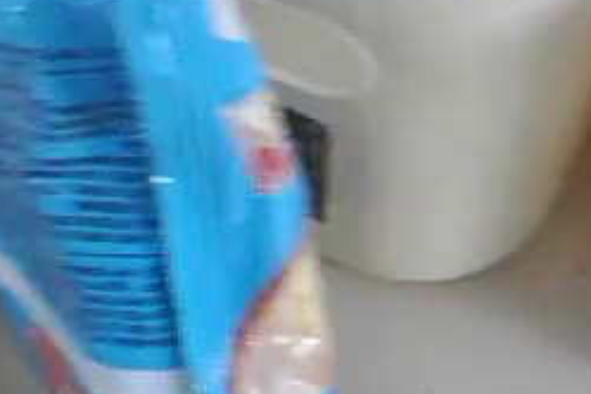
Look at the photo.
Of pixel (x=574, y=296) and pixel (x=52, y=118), pixel (x=574, y=296) is lower.
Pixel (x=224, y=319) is 11.9 centimeters above the work surface.
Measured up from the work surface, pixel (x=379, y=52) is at 11.5 centimeters.
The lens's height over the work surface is 30.3 centimeters.
